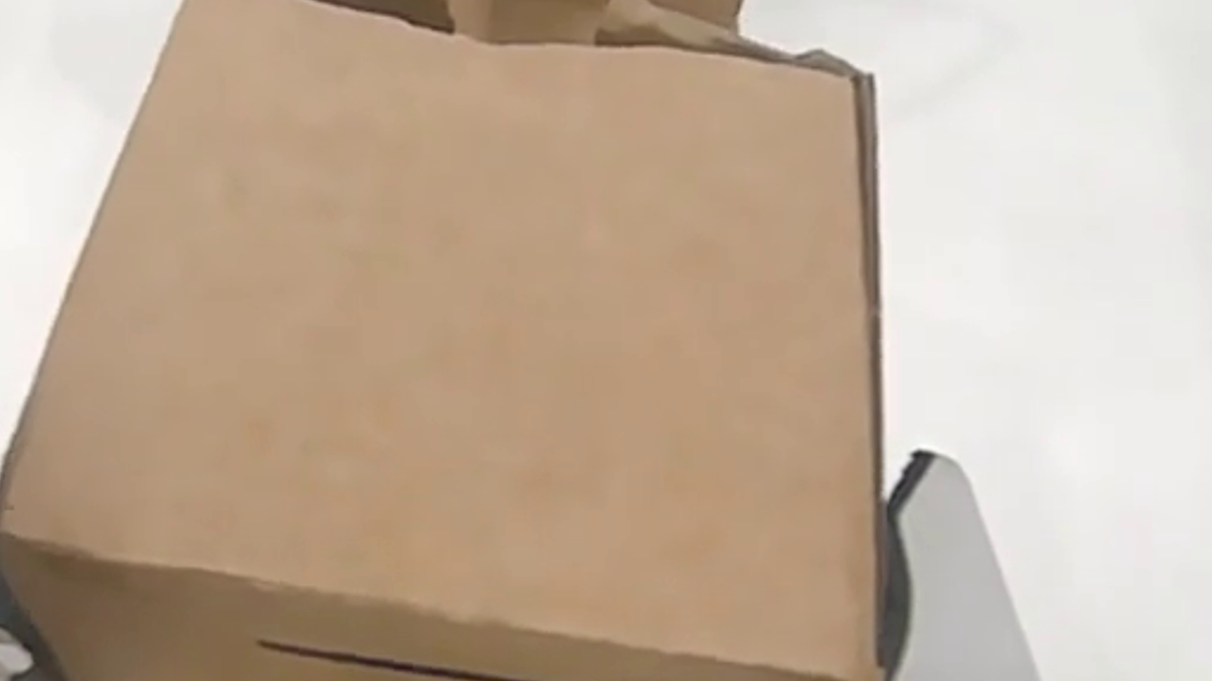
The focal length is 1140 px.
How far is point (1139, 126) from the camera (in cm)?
25.3
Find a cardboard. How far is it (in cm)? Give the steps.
Location: (439, 473)
Endpoints: (71, 282), (877, 424)
Size in pixels = √((877 - 71)² + (424 - 282)²) = 818 px
Physical size ≈ 7.8 cm
Depth = focal length × physical size / size in pixels = 1140 × 7.8 / 818 = 10.9 cm
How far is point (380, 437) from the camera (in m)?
0.101
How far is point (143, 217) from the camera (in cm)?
11.3
